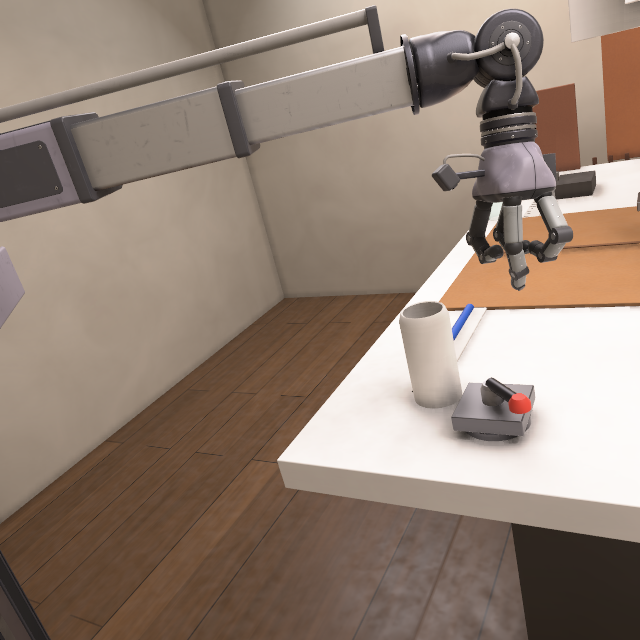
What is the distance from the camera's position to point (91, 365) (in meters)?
2.580

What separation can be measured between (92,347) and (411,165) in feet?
5.995

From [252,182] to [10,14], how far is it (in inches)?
62.04

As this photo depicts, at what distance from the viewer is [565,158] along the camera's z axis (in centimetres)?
201.9

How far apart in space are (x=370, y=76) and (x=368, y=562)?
135.9cm

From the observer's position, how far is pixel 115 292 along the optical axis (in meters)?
2.698

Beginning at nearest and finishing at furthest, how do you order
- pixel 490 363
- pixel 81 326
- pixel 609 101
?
pixel 490 363 → pixel 609 101 → pixel 81 326

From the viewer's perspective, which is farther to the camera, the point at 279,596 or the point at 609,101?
the point at 609,101

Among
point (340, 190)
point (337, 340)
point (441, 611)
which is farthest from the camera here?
point (340, 190)

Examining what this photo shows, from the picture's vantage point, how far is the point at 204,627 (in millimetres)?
1543

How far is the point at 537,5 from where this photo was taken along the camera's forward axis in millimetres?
2535

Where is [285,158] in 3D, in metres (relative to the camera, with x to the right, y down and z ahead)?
(-0.201, -0.942, 3.427)

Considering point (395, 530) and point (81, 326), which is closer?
point (395, 530)

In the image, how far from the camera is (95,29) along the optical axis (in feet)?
8.619

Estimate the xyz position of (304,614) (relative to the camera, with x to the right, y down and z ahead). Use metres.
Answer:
(-0.040, 0.755, 1.506)

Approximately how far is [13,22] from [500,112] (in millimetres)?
2370

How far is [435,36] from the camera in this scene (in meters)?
0.615

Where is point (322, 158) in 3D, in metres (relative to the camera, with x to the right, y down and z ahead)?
(0.014, -0.912, 3.318)

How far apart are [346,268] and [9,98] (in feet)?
6.403

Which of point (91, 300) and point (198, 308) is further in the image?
point (198, 308)

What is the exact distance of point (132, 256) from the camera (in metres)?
2.788

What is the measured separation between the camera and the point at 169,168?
2.185 feet

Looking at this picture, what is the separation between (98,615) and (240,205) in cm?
238.5
